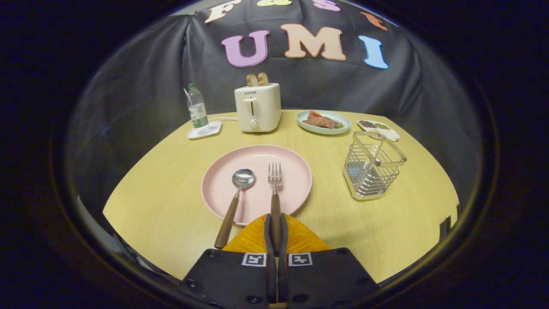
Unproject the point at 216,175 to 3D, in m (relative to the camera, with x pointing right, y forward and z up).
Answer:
(-0.130, 0.279, -0.037)

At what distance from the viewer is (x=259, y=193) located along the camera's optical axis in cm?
24.8

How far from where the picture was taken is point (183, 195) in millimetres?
240

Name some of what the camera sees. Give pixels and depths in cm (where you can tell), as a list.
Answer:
- fork (275,189)
- wire cutlery holder (373,165)
- pink plate (296,167): 29.1 cm

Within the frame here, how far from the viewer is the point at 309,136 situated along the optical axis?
44.3cm

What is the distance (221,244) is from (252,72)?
88.6 cm

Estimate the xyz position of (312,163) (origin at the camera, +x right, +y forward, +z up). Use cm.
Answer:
(8.1, 32.3, -0.9)

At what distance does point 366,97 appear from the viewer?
630mm

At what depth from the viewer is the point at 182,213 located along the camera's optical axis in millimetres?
200

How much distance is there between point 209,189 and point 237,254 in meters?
0.21

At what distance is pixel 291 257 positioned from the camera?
0.206 ft

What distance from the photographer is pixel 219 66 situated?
0.63 metres

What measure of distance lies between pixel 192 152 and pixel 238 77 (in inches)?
24.31

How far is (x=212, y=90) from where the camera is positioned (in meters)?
0.74

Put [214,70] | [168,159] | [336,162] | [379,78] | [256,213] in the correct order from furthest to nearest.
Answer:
[214,70] → [379,78] → [168,159] → [336,162] → [256,213]

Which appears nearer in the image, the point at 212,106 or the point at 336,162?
the point at 336,162

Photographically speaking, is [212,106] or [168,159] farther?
[212,106]

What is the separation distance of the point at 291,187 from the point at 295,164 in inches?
2.59
